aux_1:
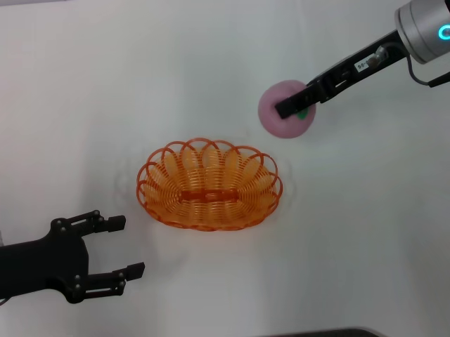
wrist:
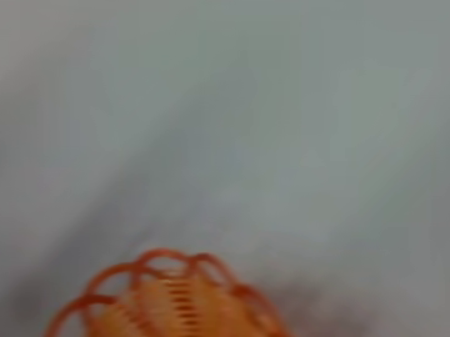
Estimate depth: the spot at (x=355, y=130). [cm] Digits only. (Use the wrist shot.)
36.9
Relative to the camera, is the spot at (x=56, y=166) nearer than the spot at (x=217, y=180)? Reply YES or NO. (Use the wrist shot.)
NO.
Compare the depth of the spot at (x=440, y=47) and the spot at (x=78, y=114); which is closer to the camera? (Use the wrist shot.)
spot at (x=440, y=47)
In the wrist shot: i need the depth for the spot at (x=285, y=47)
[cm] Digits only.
41.6
